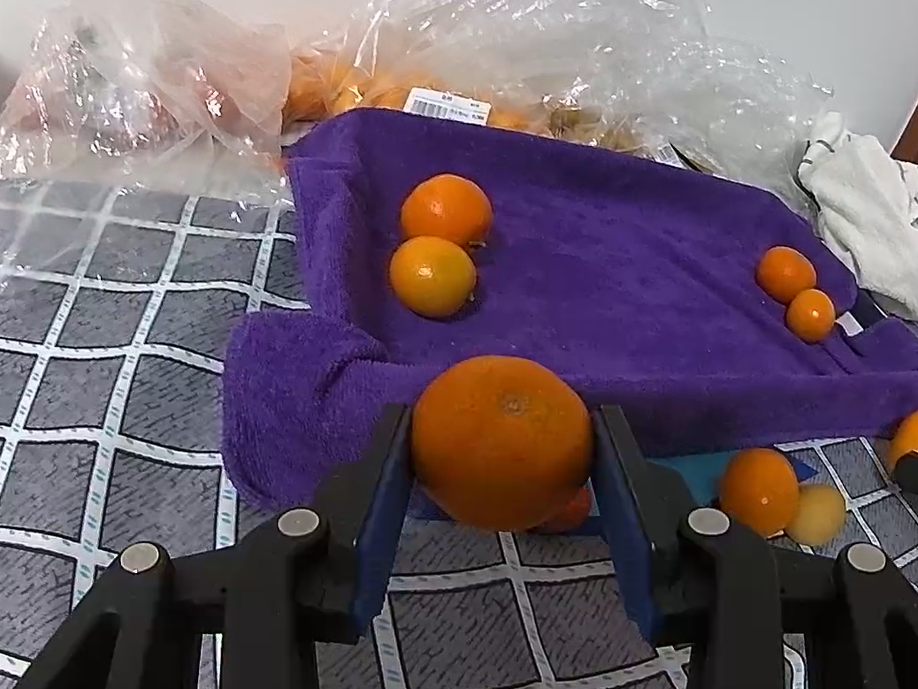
In this image, is the bigger orange @ x=502, y=442 narrower than 2 cm? Reply YES or NO.
NO
What depth would a depth sensor at the camera report for the bigger orange @ x=502, y=442? Round it. Use a full sentence.
The camera sees the bigger orange @ x=502, y=442 at a depth of 10 cm.
Let me check the distance from the grid-patterned cover @ x=75, y=470 to the purple towel @ x=615, y=267. Round it. Use a full sentence.
As the crow flies, the grid-patterned cover @ x=75, y=470 to the purple towel @ x=615, y=267 is 27 cm.
How far off is the grid-patterned cover from whoever took this picture? Round it. Use a full sentence.
The image puts the grid-patterned cover at a depth of 12 cm.
